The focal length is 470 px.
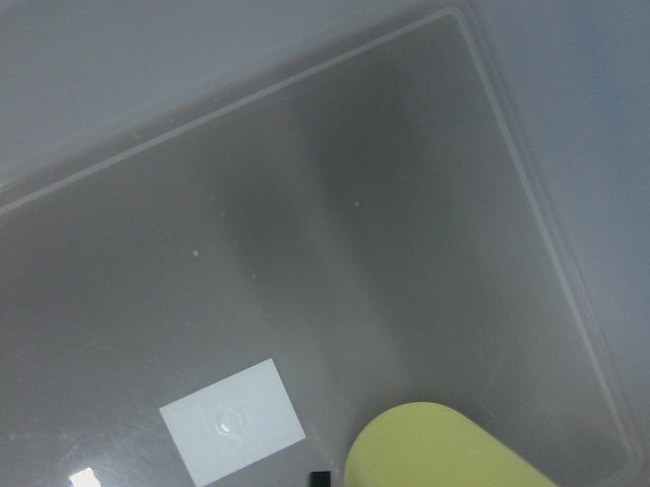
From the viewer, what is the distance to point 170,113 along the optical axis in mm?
168

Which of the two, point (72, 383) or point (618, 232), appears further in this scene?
point (618, 232)

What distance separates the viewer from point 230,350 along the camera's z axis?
7.04 inches

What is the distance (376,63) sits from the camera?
0.178m

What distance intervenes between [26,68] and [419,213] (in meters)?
0.150

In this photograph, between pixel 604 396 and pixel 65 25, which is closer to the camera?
pixel 65 25

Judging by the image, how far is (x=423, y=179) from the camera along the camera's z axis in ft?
0.605

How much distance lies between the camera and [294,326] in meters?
0.182

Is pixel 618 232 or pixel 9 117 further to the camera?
pixel 618 232

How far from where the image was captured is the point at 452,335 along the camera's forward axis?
191mm

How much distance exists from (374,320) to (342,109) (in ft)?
0.270

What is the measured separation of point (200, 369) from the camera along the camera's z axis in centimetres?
17.8

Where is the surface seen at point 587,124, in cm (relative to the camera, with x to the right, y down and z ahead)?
(10.8, -5.0, 19.4)

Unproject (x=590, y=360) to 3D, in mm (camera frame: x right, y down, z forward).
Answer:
(113, 49, 201)

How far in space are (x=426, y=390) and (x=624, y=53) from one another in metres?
0.161

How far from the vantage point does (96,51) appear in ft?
0.538

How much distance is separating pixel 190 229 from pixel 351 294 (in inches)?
2.59

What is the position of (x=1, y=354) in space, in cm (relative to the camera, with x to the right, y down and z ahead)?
(-11.5, 3.8, 16.7)

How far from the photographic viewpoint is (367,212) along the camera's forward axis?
182mm

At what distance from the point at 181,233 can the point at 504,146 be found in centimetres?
13.0

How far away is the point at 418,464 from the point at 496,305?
80mm
